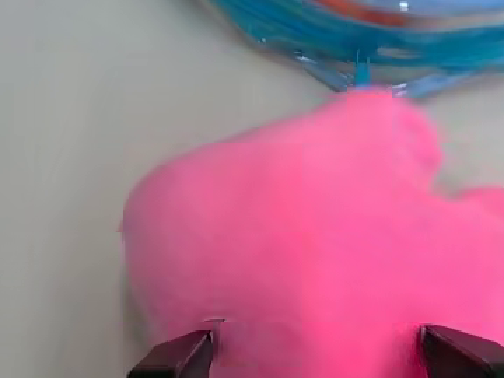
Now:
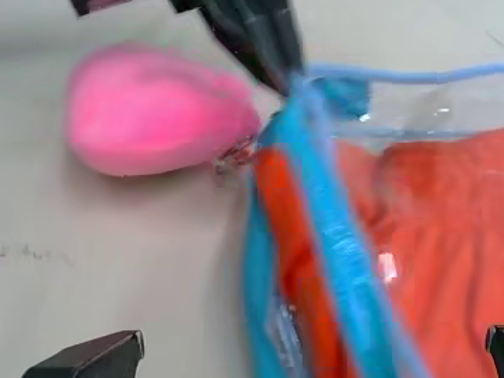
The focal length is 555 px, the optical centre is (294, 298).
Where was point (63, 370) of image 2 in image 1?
on the gripper
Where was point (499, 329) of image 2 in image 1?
on the gripper
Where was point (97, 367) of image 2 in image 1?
on the gripper
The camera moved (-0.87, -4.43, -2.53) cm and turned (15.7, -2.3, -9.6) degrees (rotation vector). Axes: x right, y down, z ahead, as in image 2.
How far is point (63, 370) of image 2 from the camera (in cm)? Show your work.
Match in image 1: it moves with the camera, so can't triangulate
Depth: about 7.5 cm
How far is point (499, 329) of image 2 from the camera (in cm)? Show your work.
Match in image 1: it moves with the camera, so can't triangulate
Depth: about 10.1 cm
